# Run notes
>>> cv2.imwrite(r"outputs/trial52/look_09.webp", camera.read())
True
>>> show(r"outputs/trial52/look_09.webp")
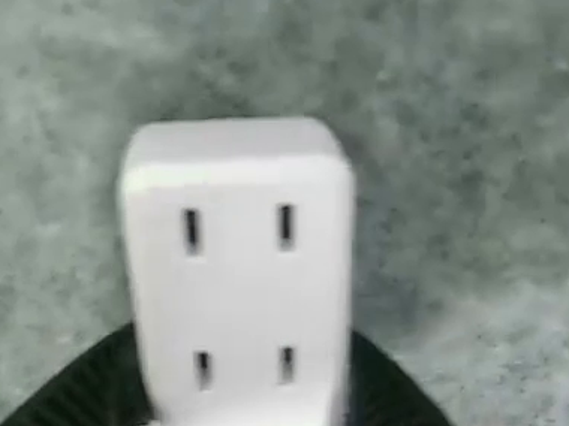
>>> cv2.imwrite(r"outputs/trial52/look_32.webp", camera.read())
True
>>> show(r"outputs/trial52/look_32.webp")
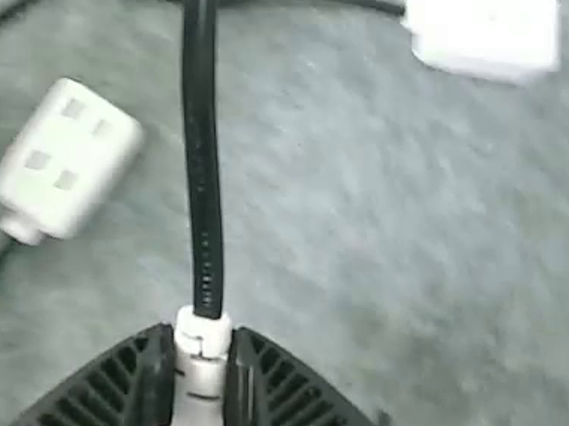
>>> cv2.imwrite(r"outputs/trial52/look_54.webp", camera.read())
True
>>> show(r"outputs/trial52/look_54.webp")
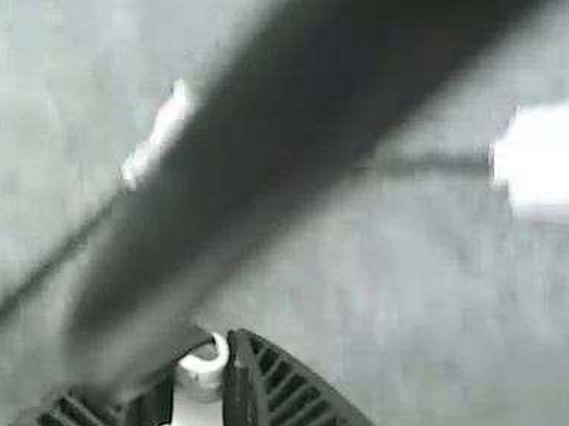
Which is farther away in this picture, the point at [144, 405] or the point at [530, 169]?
the point at [530, 169]
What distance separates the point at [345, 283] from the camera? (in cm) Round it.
~23 centimeters
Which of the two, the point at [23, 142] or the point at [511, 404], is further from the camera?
the point at [23, 142]
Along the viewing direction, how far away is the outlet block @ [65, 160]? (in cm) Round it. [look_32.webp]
~23 centimeters
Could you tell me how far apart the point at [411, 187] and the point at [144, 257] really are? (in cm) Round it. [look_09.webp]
~4 centimeters
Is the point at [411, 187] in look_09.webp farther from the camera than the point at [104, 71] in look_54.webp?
no
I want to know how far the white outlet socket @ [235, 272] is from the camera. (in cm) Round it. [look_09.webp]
~9 centimeters
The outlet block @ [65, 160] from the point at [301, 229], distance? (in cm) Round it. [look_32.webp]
~9 centimeters
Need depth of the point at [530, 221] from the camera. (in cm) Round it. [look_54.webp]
~24 centimeters
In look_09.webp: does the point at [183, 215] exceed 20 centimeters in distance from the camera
no
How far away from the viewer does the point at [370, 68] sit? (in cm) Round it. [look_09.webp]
~10 centimeters
